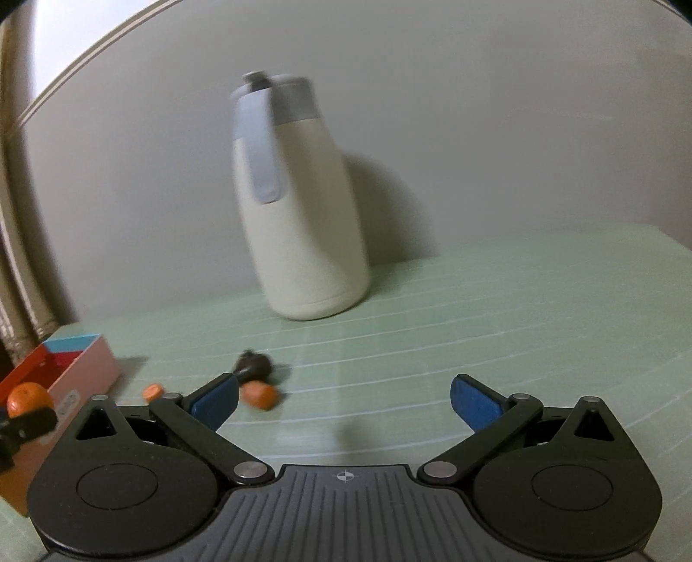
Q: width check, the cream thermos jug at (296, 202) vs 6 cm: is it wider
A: yes
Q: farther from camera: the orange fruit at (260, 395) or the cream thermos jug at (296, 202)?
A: cream thermos jug
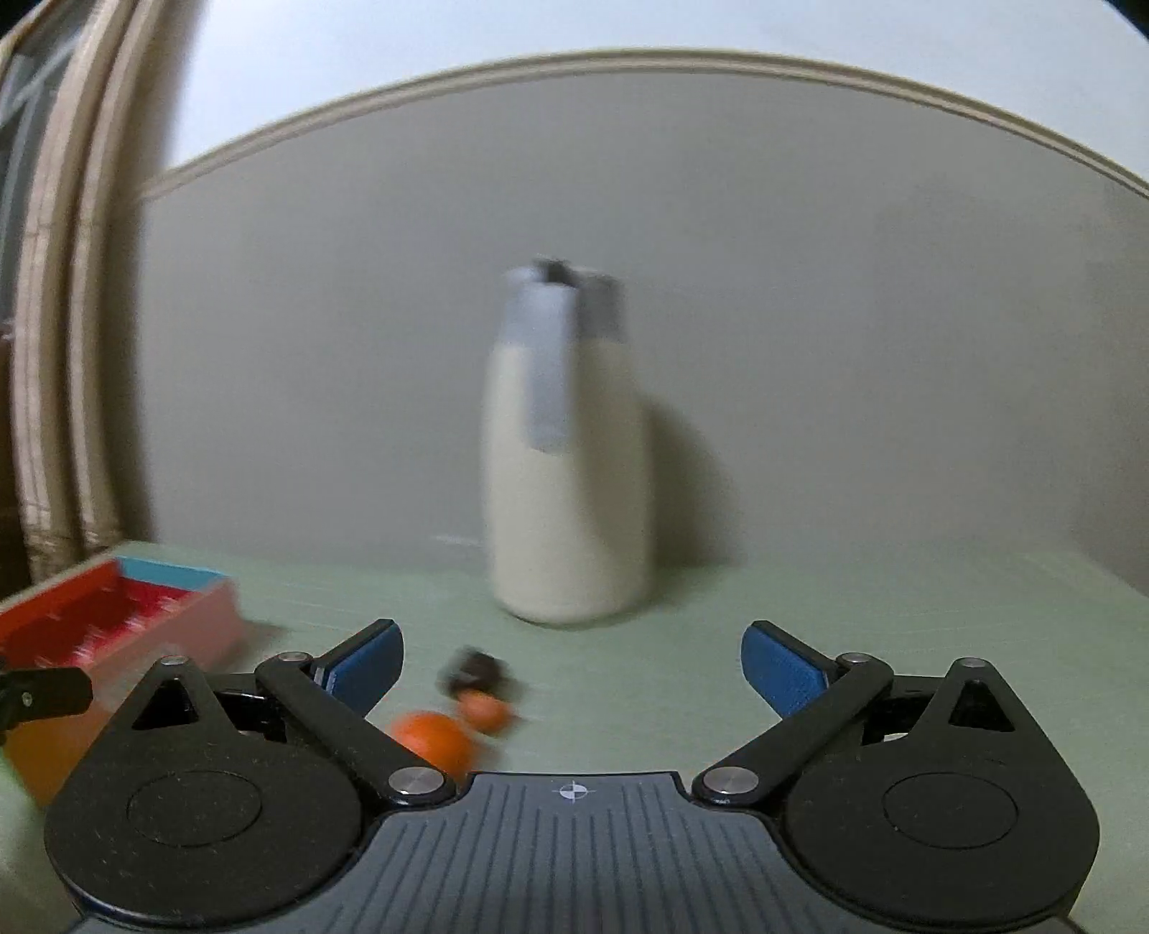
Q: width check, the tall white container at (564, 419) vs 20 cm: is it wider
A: no
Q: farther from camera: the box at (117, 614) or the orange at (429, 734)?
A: box
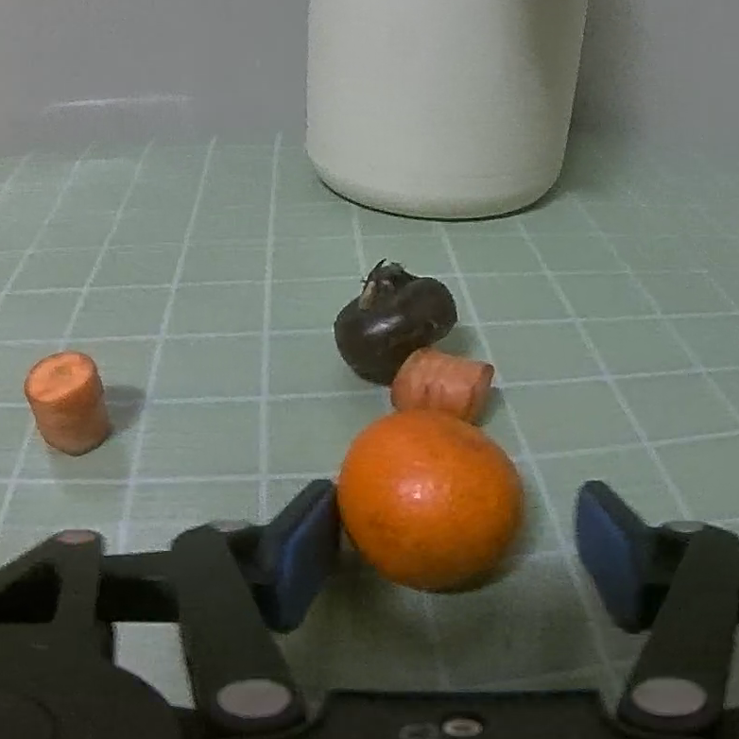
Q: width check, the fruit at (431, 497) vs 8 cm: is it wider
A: no
